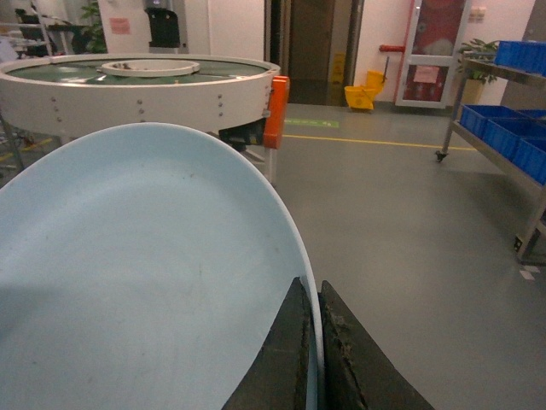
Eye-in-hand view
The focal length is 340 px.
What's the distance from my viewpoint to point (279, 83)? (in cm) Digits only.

195.4

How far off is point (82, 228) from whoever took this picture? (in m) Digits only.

0.146

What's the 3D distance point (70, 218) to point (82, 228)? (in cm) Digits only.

0.8

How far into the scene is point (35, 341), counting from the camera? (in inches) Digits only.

5.1

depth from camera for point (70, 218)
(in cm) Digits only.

14.8

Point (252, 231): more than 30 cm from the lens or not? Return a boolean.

False

